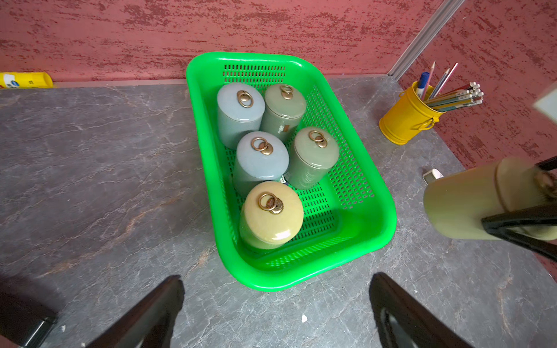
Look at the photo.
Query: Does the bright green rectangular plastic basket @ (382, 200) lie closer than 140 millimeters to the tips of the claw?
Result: No.
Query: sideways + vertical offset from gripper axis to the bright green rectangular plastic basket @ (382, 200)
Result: Right: 166 millimeters / down: 85 millimeters.
